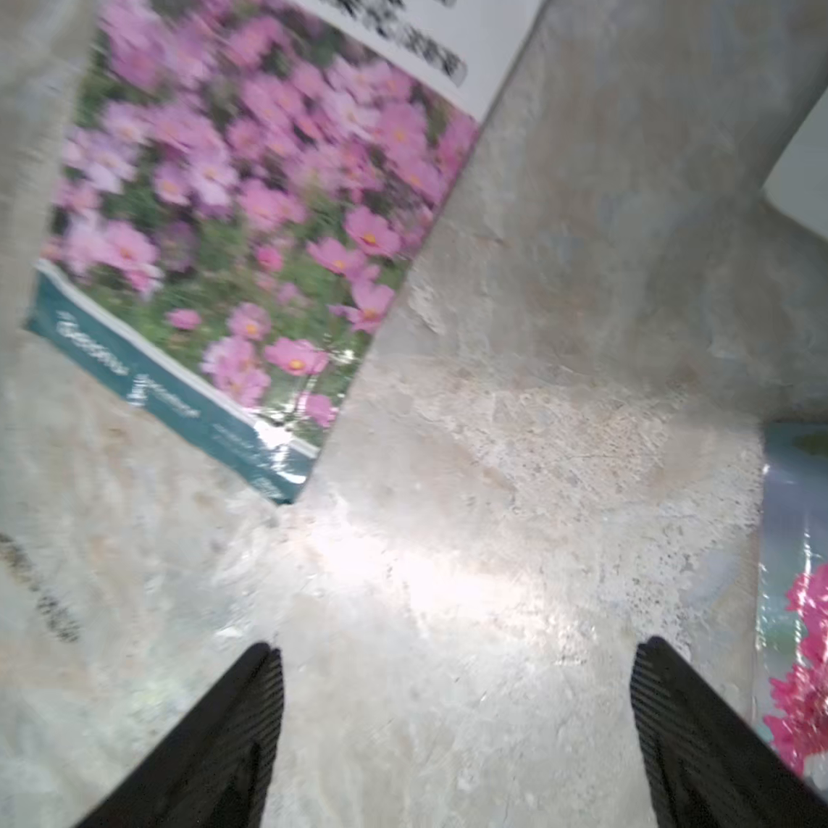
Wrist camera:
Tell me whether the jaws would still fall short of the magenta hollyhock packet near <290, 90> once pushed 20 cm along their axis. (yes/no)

No

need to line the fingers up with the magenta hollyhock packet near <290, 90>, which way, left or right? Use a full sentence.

In the photo, the magenta hollyhock packet near <290, 90> is found to the left of the gripper.

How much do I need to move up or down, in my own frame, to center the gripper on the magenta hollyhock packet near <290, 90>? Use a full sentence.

From the hand camera's perspective, the magenta hollyhock packet near <290, 90> is offset from the gripper centerline by 9.7 cm up.

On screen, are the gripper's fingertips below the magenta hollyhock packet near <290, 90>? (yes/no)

Yes.

